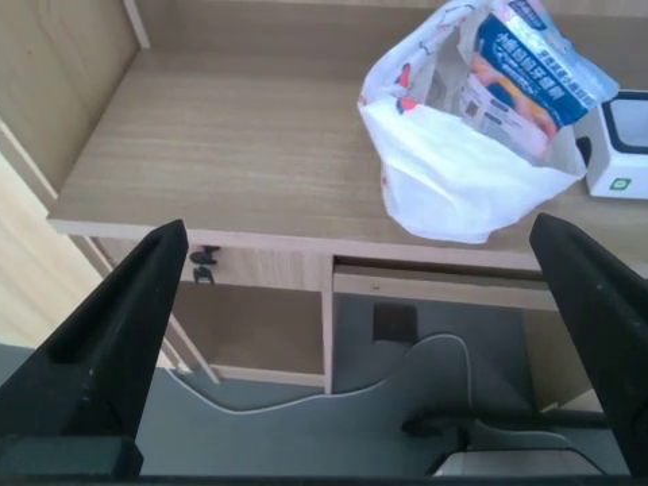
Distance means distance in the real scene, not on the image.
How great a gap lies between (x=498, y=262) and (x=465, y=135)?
0.152 m

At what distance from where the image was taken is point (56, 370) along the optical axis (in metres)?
0.077

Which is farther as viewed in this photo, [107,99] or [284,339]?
[284,339]

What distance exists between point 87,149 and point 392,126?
1.235ft

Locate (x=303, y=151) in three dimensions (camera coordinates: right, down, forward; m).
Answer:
(-0.027, -0.110, 0.549)

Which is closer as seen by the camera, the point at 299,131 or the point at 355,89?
the point at 299,131

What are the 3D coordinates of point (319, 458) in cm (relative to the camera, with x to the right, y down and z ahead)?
(-1.3, 48.7, 100.1)

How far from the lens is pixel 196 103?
600mm

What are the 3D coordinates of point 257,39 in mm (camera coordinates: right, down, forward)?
(-104, -310, 689)

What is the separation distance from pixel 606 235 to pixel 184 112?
20.60 inches

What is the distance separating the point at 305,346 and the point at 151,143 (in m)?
0.616

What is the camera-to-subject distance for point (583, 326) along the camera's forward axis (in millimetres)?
106

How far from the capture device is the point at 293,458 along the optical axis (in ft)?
3.286

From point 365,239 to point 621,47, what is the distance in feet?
1.784

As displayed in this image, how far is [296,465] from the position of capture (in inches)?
39.15

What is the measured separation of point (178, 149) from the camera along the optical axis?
549 millimetres

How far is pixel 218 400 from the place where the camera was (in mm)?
1070

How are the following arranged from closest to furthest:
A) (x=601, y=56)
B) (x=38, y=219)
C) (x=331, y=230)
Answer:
(x=331, y=230) → (x=38, y=219) → (x=601, y=56)

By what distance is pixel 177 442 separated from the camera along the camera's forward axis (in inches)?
40.12

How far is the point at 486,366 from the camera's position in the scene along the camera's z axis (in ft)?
3.660

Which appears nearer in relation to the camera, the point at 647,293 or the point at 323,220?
the point at 647,293

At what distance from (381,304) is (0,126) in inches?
37.44

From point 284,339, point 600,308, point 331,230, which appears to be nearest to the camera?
point 600,308
